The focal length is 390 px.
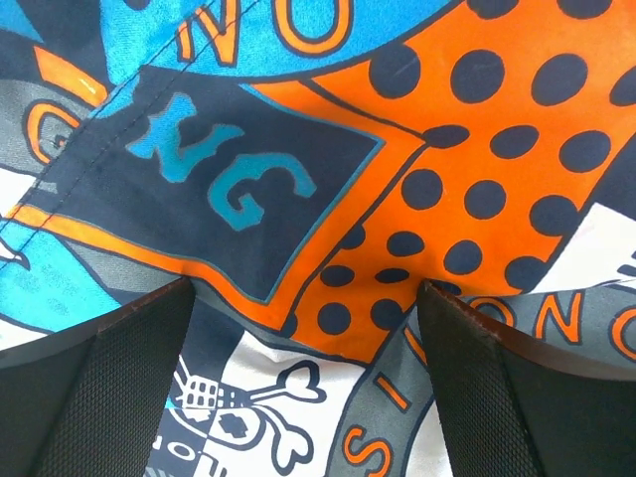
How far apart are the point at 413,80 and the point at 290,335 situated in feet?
0.333

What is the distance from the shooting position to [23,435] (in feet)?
0.213

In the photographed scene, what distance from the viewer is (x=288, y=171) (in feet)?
0.415

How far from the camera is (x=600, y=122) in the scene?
0.367 ft

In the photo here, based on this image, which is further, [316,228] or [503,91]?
[316,228]

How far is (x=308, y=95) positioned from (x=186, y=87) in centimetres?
3.7

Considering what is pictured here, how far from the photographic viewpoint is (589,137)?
11.5cm

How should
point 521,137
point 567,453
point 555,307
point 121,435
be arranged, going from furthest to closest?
point 555,307 > point 521,137 > point 121,435 > point 567,453

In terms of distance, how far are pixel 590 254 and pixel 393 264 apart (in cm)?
6.6

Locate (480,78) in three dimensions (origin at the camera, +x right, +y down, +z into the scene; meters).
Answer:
(0.045, -0.046, 0.108)

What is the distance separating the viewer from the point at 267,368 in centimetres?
16.2

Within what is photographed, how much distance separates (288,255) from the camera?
0.139 metres

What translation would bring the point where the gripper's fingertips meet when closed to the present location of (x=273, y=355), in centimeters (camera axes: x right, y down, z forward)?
(-1.2, 3.0, 1.0)

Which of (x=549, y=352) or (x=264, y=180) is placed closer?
(x=549, y=352)

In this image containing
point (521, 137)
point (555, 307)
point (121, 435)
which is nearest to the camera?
point (121, 435)

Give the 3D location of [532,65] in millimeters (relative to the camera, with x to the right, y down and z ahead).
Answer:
(59, -48, 106)

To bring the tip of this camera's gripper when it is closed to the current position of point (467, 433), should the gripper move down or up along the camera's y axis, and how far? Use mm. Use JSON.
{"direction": "down", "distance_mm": 31}

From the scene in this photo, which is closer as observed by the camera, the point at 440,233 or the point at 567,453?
the point at 567,453

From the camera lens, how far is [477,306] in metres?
0.142

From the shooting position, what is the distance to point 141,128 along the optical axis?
0.409 feet

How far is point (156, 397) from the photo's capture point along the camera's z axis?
0.115 metres

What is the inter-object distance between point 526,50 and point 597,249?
0.233ft

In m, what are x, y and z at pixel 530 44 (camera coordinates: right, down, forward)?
(0.057, -0.053, 0.103)

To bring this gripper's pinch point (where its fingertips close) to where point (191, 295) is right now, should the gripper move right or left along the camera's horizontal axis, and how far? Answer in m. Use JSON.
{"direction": "left", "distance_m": 0.041}

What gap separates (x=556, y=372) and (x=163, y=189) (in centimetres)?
12.2

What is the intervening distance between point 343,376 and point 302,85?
4.40 inches

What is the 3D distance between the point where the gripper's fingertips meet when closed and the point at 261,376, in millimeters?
45
